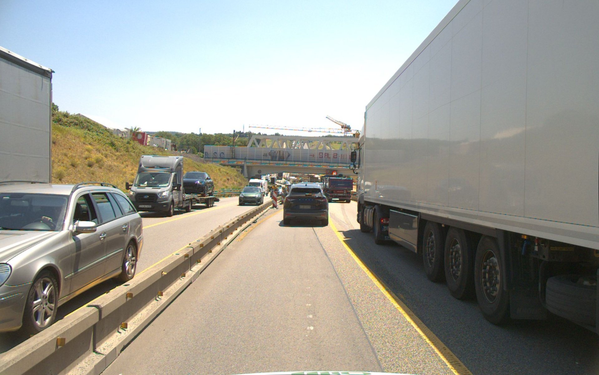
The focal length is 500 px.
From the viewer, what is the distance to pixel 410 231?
32.7 ft

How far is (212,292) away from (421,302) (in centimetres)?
295

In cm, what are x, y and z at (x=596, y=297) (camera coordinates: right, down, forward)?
(235, 86, 406)

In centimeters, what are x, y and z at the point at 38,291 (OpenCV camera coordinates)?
(-270, 104, 512)

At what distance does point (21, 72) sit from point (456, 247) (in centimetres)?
961

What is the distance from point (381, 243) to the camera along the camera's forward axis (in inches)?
524

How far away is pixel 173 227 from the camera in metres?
18.4

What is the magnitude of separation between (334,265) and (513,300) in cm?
472

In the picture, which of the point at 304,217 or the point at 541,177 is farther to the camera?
the point at 304,217

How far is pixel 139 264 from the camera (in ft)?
27.2

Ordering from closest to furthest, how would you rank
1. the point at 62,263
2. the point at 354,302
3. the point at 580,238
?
the point at 580,238 < the point at 62,263 < the point at 354,302

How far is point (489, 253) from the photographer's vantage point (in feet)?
19.9

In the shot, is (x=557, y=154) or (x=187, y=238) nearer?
(x=557, y=154)

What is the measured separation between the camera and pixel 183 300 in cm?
671

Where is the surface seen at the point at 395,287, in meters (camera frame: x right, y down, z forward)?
(1.41, 1.52, 7.82)

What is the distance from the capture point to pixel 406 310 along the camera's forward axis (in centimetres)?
640

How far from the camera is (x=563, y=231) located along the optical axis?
4.22 m

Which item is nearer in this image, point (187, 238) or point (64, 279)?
point (64, 279)

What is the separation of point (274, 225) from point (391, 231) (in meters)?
7.74

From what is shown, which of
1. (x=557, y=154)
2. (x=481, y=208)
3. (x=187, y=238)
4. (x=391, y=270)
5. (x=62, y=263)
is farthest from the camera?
(x=187, y=238)

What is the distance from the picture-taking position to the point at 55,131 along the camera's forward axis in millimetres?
12405

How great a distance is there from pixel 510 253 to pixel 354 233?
11.7 metres

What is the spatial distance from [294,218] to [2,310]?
14.4 meters
